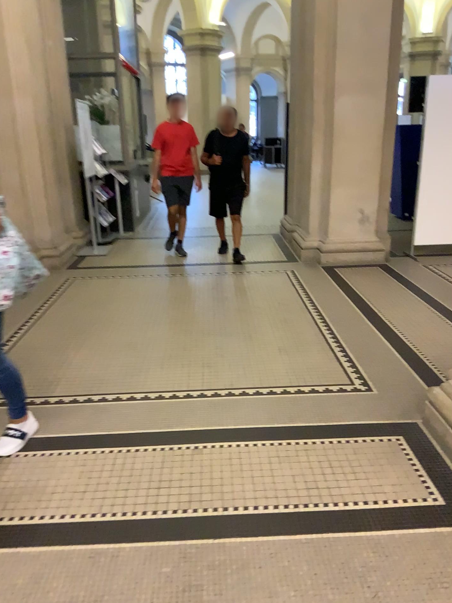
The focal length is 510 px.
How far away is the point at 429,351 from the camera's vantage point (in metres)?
3.35

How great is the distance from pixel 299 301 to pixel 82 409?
223 centimetres

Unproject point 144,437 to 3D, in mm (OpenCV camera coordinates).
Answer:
(-402, 671, 2513)

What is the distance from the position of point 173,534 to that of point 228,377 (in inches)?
51.2

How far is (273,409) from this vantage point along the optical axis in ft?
8.98

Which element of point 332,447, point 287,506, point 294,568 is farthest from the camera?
point 332,447

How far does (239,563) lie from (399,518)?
0.65m

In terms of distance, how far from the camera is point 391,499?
205cm

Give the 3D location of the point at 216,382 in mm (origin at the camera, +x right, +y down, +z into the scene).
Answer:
(-60, 488, 3051)

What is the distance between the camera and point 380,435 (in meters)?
2.49

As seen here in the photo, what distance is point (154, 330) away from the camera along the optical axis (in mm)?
3856

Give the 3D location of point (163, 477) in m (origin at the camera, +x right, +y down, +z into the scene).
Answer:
(-0.27, 0.76, 2.21)

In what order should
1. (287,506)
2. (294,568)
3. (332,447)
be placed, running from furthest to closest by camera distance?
(332,447)
(287,506)
(294,568)

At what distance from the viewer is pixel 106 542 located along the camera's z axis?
187cm

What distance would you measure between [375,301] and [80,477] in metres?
2.97

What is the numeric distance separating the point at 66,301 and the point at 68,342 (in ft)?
3.25

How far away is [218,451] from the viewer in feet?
7.84

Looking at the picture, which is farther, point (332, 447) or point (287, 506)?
point (332, 447)

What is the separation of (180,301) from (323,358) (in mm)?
1591

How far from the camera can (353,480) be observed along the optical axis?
2.17m

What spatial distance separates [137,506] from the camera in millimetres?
2042

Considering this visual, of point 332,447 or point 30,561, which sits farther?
point 332,447
